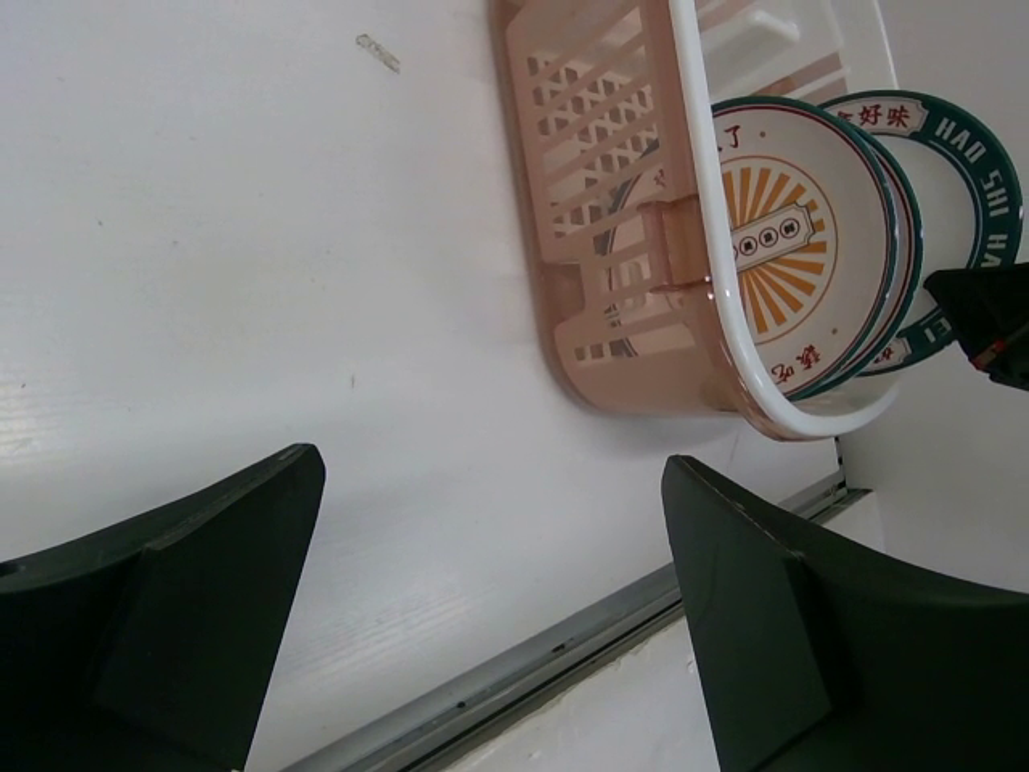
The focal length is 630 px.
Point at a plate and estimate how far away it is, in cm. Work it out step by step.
Location: (809, 200)
Opposite edges: (795, 102), (835, 374)
Size in pixels = sqrt((835 - 795)^2 + (374 - 102)^2) = 275 px
Physical size ≈ 16.3 cm
Distance = focal length * physical size / size in pixels = 630 * 16.3 / 275 = 37.3 cm
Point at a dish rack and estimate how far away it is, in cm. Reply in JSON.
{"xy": [613, 81], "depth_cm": 35.5}
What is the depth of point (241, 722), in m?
0.111
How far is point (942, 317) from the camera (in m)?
0.406
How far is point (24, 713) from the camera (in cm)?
6.5
